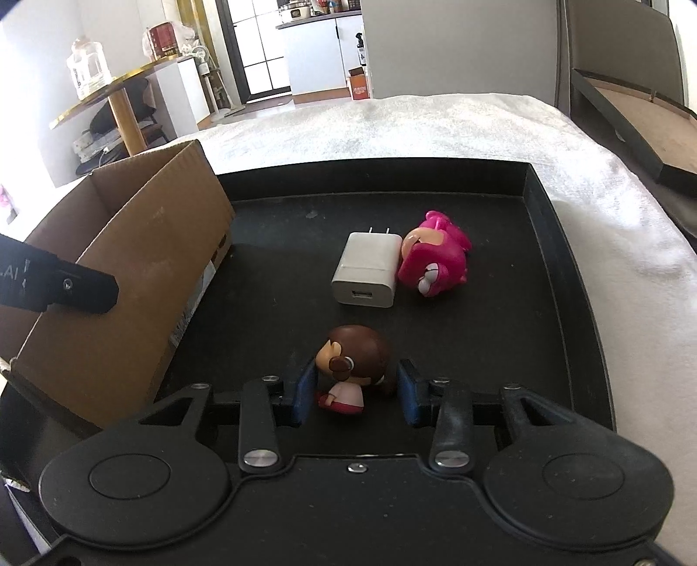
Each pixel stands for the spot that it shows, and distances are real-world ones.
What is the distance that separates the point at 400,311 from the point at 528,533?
6.14 inches

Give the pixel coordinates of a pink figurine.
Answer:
(436,261)

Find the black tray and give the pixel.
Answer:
(279, 270)

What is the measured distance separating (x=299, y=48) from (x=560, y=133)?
2.472 meters

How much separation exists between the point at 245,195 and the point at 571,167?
0.356 metres

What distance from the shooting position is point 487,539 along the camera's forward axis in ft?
0.117

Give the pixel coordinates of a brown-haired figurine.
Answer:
[357, 353]

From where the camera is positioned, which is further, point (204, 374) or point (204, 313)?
point (204, 313)

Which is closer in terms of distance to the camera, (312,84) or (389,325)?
(389,325)

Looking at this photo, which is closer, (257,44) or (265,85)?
(257,44)

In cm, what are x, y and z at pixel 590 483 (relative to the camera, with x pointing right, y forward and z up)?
(4.4, 4.1, -3.7)

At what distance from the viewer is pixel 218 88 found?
97.93 inches

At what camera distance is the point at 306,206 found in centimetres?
28.0

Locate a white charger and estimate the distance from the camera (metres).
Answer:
(368, 272), 0.186 metres

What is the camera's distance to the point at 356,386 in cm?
12.8

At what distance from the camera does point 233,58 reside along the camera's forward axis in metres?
2.380

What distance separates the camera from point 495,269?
200 millimetres

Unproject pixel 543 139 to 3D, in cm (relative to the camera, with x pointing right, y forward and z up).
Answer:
(24.2, 34.2, 19.2)

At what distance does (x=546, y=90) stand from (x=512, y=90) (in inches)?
7.19

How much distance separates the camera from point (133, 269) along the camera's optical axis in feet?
0.470

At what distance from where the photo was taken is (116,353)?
0.127 metres
